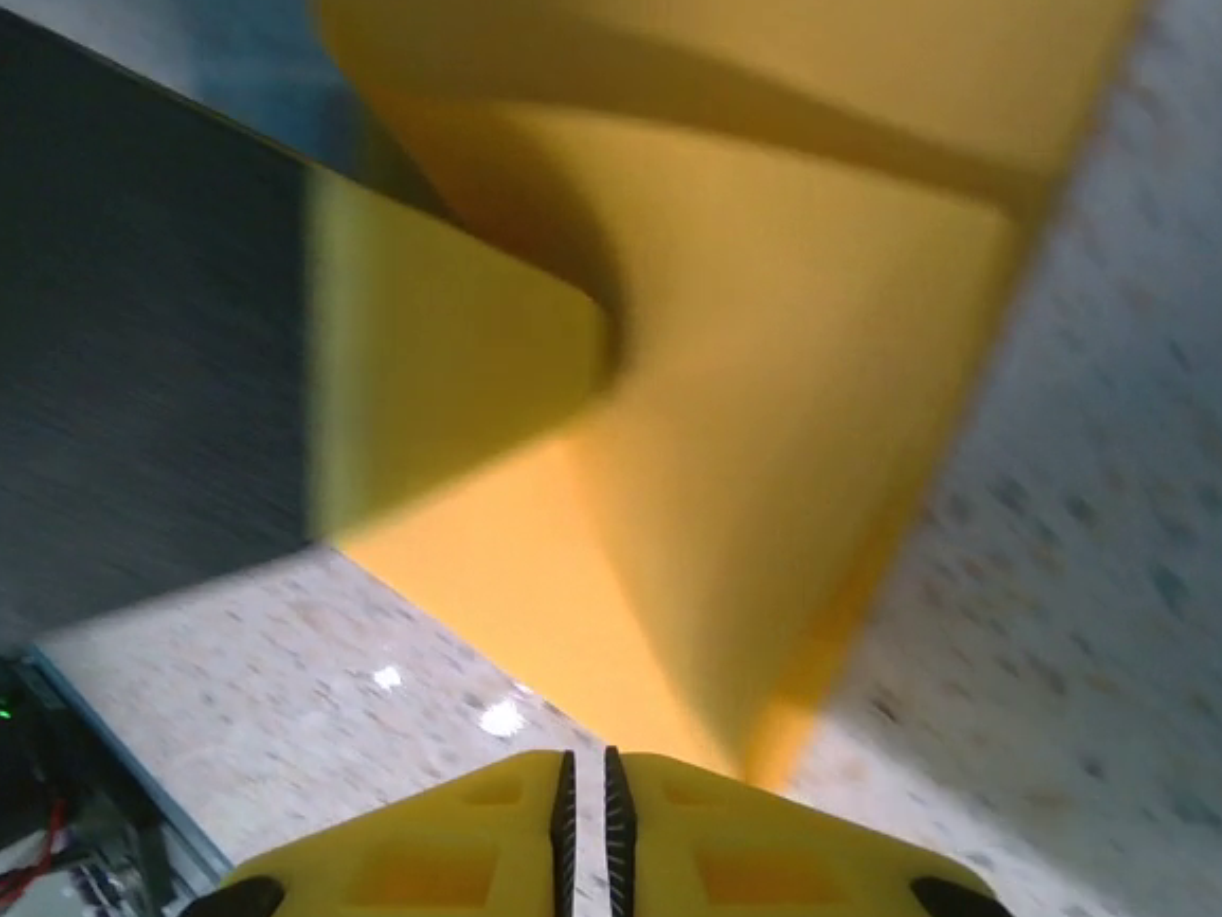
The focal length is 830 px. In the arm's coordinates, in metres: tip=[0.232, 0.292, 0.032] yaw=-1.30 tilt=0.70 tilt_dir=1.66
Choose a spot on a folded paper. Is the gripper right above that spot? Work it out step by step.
Folded paper: at (788, 390)
Going straight down, the gripper lands at: (713, 688)
Offset right in the picture: about 0.009 m
Offset up in the picture: about 0.042 m
Picture right, in the arm's axes = (cos(yaw), sin(yaw)) = (cos(-1.30), sin(-1.30)) = (0.267, -0.964)
Picture up, in the arm's axes = (-sin(yaw), cos(yaw)) = (0.964, 0.267)
Move = offset right * picture right + offset up * picture up = 0.009 * (0.267, -0.964) + 0.042 * (0.964, 0.267) = (0.043, 0.003) m
Target = tip + move = (0.232, 0.292) + (0.043, 0.003) = (0.275, 0.295) m
Length of the move = sqrt(0.043^2 + 0.003^2) = 0.043 m
Lined up (within 0.02 m)? 0.043 >= 0.02, so no
